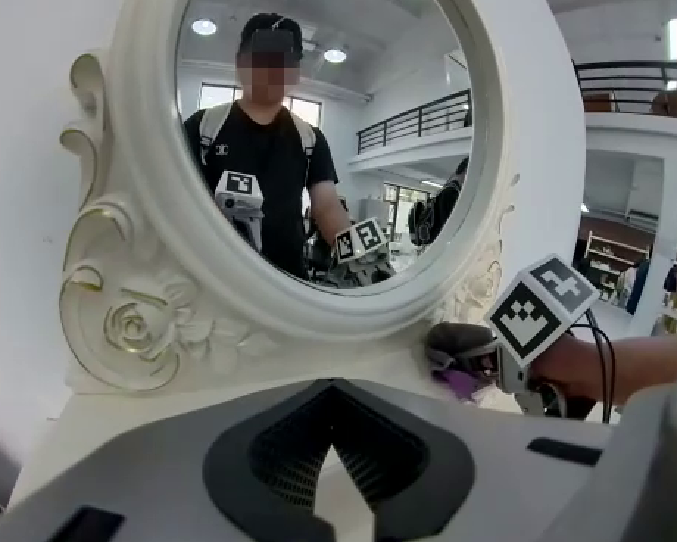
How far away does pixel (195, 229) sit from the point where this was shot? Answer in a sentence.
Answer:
Relative to the camera, pixel (195, 229) sits at a depth of 0.15 metres.
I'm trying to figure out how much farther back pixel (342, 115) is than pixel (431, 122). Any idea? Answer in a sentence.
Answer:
The additional distance from the camera to pixel (342, 115), beyond pixel (431, 122), is 0.90 metres.
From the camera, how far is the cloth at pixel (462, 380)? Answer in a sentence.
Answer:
The depth at the cloth at pixel (462, 380) is 0.28 metres.
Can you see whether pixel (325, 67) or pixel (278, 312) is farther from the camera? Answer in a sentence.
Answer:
Of pixel (325, 67) and pixel (278, 312), the one farther from the camera is pixel (325, 67).
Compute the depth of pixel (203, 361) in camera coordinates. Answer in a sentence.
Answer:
The depth at pixel (203, 361) is 0.19 metres.
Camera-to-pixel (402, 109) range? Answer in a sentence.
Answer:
Judging by eye, pixel (402, 109) is 4.49 metres from the camera.
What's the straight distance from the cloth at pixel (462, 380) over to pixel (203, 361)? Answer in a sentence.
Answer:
The 3D distance between the cloth at pixel (462, 380) and pixel (203, 361) comes to 0.33 metres.
